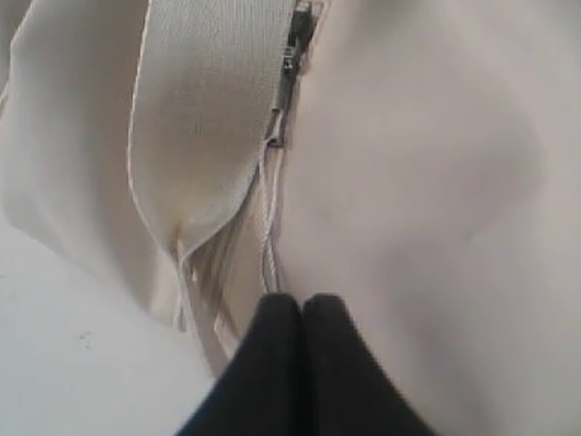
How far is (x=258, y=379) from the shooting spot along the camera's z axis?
9.1 cm

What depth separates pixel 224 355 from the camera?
22.3 centimetres

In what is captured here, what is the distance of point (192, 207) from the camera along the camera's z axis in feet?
0.695

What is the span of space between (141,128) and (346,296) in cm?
7.2

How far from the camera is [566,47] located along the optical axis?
0.573ft

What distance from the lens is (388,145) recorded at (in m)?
0.196

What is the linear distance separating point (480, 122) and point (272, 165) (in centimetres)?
6.0

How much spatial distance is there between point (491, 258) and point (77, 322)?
0.145m

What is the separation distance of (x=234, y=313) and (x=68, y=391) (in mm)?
66

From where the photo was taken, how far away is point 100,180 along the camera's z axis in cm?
21.4

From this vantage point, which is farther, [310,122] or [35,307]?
[35,307]

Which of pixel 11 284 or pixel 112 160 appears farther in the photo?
pixel 11 284

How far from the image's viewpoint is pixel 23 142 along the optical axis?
218 millimetres

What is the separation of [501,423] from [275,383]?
114 mm

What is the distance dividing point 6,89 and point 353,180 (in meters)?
0.112

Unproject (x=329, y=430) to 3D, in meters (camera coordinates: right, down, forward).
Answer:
(0.004, 0.022, 0.081)

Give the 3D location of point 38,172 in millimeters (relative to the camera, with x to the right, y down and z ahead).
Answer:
(-74, -13, 219)

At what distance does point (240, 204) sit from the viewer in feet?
0.697

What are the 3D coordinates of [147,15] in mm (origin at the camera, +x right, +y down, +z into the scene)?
(-38, -53, 192)

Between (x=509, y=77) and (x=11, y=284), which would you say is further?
(x=11, y=284)

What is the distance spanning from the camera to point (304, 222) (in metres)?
0.210
